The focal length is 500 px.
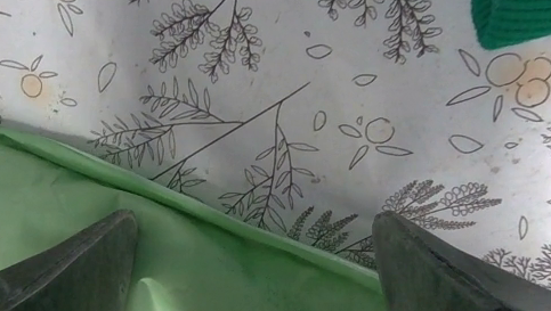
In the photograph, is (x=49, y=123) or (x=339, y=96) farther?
(x=49, y=123)

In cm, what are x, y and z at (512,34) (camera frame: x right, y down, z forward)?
(4.5, -2.3, 9.5)

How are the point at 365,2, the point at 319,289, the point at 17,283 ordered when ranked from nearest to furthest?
1. the point at 17,283
2. the point at 365,2
3. the point at 319,289

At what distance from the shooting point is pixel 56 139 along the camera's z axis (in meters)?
0.169

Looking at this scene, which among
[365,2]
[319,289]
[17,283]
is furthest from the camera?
[319,289]

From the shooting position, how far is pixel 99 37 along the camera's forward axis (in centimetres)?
15.2

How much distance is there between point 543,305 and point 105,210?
12.8 centimetres

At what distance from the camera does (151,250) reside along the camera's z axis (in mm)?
153

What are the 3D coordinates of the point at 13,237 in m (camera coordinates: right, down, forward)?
(-0.085, 0.027, 0.156)

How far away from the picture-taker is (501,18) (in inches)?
3.72

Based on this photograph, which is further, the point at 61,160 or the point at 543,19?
the point at 61,160

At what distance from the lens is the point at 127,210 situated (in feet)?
0.479

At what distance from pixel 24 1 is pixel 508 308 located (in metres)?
0.156

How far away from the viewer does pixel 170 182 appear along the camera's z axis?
16.6 cm

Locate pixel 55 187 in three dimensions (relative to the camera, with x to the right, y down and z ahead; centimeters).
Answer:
(-7.4, 1.1, 16.3)

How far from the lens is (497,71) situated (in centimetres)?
13.3

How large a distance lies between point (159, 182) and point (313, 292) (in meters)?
0.063

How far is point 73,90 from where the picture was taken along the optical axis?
161mm

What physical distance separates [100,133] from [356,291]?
0.099m

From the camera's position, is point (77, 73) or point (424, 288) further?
point (77, 73)

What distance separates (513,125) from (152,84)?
0.349ft

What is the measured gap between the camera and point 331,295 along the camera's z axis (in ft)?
0.509

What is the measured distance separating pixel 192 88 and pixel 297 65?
3.4cm
